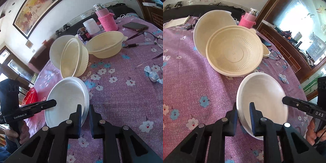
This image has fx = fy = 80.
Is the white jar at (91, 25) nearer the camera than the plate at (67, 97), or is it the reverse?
plate

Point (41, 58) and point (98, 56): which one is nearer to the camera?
point (98, 56)

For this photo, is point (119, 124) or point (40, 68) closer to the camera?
point (119, 124)

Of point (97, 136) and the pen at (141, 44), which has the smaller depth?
point (97, 136)

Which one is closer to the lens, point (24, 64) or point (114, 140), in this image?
point (114, 140)

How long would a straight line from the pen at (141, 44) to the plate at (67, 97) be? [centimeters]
28.8

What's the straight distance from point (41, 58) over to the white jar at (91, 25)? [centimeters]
140.8

